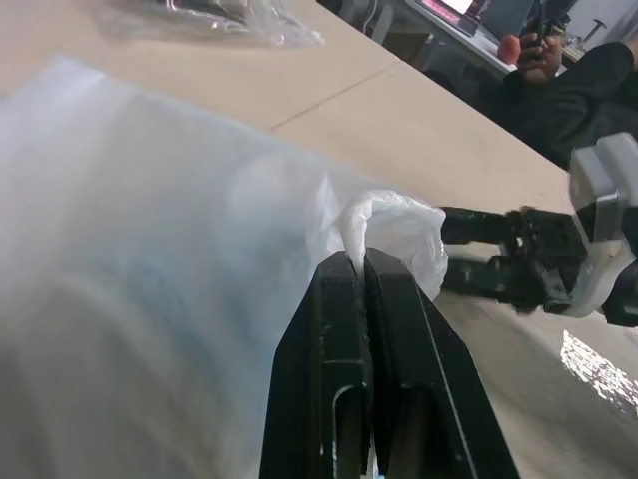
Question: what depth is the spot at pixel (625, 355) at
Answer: Around 30.3 centimeters

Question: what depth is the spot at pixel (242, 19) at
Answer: Around 40.2 centimeters

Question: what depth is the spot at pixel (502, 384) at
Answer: Around 23.1 centimeters

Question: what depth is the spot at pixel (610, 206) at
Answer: Around 17.2 centimeters

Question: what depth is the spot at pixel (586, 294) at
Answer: Around 20.8 centimeters

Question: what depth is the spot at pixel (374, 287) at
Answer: Around 7.4 centimeters

